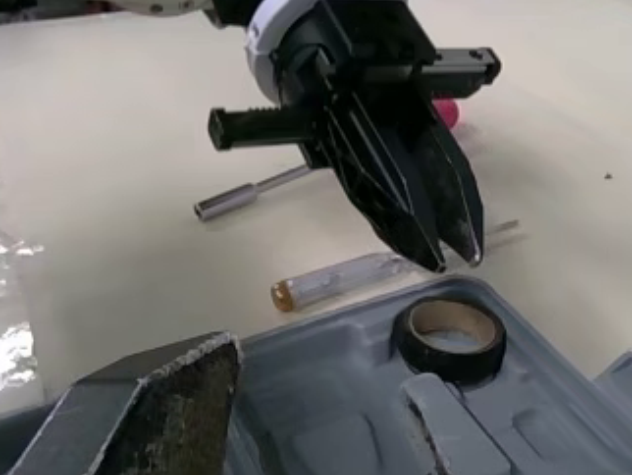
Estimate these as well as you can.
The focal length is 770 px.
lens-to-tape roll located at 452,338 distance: 283 mm
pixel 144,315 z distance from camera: 336 mm
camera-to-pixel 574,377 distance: 257 mm
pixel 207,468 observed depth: 87 mm
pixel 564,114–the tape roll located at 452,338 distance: 247 mm
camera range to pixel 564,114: 475 mm
